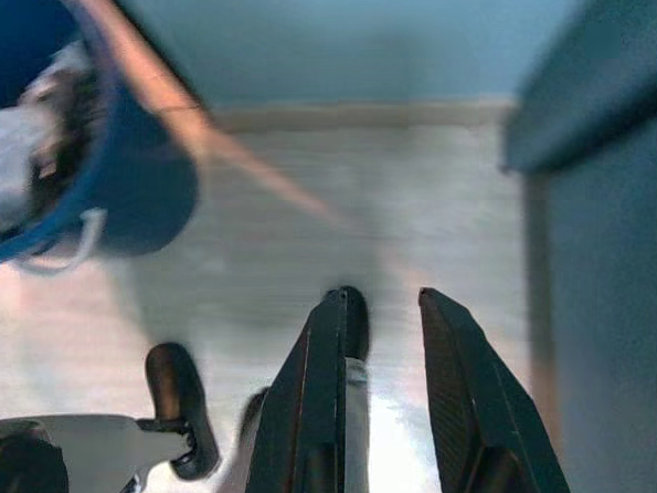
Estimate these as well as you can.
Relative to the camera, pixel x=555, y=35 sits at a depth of 443 mm.
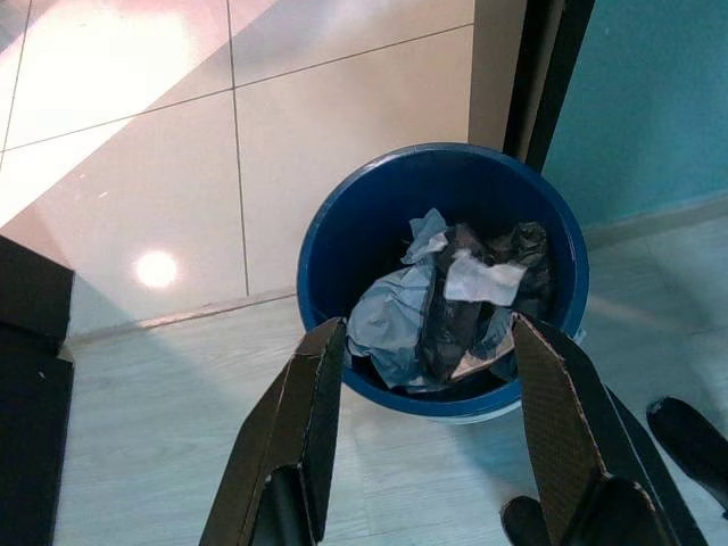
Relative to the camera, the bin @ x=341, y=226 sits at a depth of 540 mm.
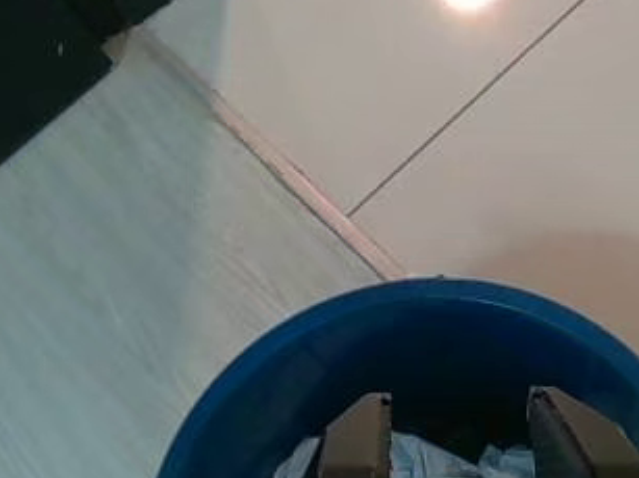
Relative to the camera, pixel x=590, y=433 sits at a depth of 91 mm.
